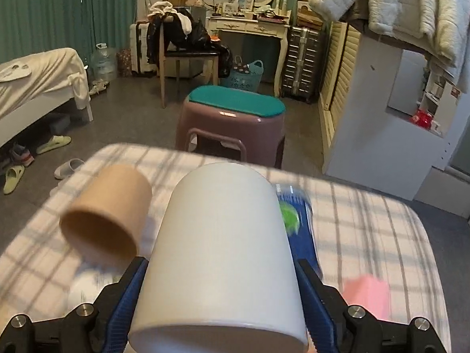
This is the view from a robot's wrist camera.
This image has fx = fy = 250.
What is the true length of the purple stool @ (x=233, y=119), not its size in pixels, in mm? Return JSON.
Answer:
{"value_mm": 334}
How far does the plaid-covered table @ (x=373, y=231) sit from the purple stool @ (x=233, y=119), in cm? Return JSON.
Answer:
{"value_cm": 49.2}
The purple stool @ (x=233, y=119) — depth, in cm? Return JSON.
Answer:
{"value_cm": 67.2}
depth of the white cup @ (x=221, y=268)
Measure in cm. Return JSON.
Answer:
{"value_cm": 8.0}
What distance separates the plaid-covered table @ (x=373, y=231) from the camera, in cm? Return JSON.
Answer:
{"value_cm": 30.0}
